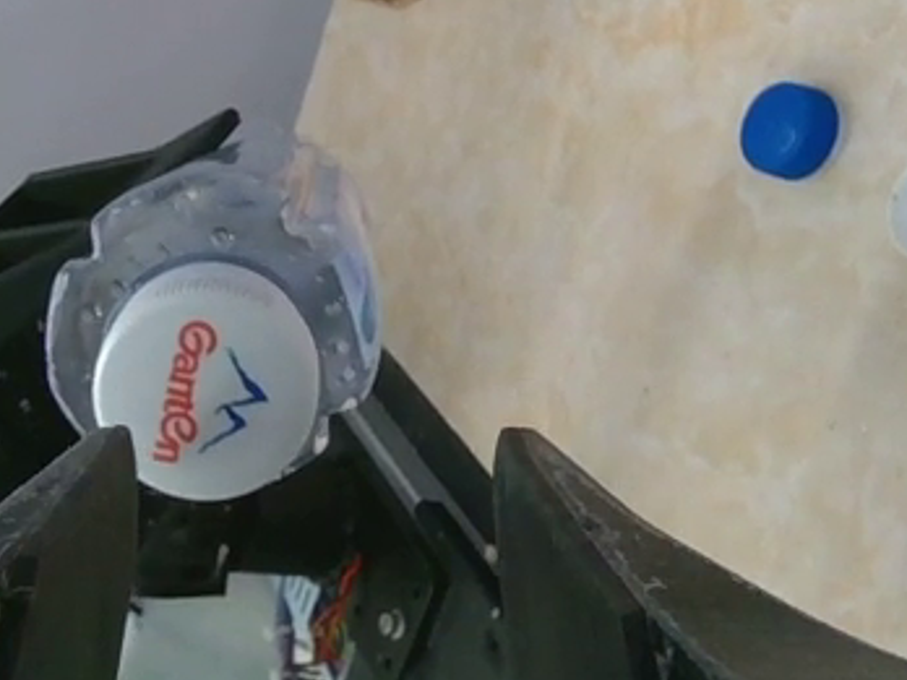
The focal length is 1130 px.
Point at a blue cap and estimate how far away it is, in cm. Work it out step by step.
Location: (788, 139)
Edges: (779, 174), (801, 83)
Size in the image = √((801 - 779)² + (174 - 83)²) = 94 px
Real size ≈ 2.9 cm
Distance = focal length · real size / size in the image = 1130 · 2.9 / 94 = 34.9 cm
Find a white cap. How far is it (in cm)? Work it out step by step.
Location: (204, 368)
Edges: (138, 287), (279, 472)
Size in the image = √((279 - 138)² + (472 - 287)²) = 233 px
Real size ≈ 3.3 cm
Distance = focal length · real size / size in the image = 1130 · 3.3 / 233 = 16.0 cm
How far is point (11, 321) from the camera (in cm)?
23.8
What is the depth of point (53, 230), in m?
0.25
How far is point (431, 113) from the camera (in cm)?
59.3
